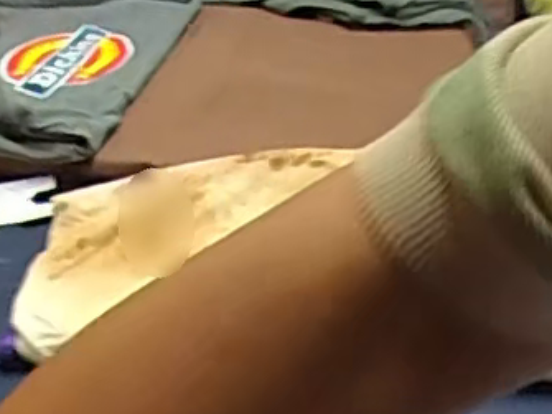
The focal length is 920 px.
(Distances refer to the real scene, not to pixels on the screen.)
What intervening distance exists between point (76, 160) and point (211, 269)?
564mm

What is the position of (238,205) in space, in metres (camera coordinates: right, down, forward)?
(-0.029, -0.001, 0.707)

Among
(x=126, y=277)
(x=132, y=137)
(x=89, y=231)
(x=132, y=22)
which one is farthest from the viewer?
(x=132, y=22)

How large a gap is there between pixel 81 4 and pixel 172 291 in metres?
1.006

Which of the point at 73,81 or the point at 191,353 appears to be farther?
the point at 73,81

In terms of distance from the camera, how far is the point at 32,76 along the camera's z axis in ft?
3.084

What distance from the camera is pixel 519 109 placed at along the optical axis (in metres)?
0.210

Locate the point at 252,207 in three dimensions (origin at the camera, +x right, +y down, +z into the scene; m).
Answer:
(-0.018, 0.000, 0.717)

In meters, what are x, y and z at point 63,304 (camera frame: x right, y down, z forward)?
(-0.138, 0.063, 0.591)

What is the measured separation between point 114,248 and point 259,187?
0.420 feet

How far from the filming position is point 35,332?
0.570m

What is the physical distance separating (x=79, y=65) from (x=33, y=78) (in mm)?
52

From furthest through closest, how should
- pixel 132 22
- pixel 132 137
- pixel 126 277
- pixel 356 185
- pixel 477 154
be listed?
pixel 132 22
pixel 132 137
pixel 126 277
pixel 356 185
pixel 477 154

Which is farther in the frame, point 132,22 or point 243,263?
point 132,22

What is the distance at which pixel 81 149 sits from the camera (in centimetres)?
77.2

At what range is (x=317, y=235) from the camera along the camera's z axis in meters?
0.227

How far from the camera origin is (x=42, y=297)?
597 mm

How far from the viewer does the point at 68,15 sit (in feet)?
3.815

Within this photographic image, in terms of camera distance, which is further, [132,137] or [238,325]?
[132,137]

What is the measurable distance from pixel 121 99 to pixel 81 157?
4.91 inches

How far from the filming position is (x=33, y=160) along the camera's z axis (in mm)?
778

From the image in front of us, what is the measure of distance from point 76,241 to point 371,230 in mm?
487

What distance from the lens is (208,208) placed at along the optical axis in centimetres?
69.7
